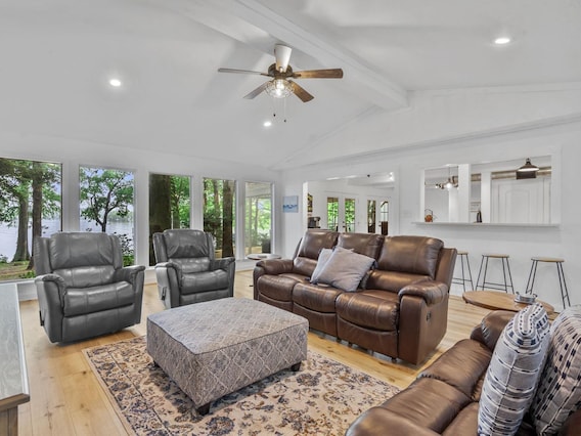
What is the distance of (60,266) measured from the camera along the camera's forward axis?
129 inches

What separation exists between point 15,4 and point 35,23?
9.5 inches

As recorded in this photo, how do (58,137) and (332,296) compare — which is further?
(58,137)

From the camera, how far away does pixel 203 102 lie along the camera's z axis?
4480 mm

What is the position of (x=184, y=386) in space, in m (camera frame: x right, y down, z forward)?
(-0.67, 1.05, 1.94)

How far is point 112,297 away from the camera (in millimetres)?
3038

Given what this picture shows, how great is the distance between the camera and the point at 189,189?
618cm

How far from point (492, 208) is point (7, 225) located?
8725mm

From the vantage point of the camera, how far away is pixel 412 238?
334 centimetres

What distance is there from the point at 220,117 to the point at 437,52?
3.12 m

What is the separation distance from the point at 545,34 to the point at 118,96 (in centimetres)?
454

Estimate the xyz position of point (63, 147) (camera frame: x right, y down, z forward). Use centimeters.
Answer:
(-345, -107, 463)

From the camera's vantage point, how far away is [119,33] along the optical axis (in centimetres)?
302

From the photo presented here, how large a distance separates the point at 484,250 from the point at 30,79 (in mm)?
6186

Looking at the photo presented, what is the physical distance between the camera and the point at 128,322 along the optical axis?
319 centimetres

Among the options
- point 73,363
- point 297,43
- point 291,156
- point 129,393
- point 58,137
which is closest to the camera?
point 129,393

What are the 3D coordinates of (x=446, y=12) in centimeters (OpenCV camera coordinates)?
(121, -160, 251)

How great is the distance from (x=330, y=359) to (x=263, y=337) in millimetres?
845

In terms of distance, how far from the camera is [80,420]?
1837 millimetres

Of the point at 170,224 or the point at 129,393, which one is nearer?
the point at 129,393

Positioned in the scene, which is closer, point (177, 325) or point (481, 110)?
point (177, 325)

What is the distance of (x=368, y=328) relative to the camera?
274 centimetres

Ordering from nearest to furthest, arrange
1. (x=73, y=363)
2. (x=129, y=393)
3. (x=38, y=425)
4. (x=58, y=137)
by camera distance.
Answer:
(x=38, y=425) → (x=129, y=393) → (x=73, y=363) → (x=58, y=137)
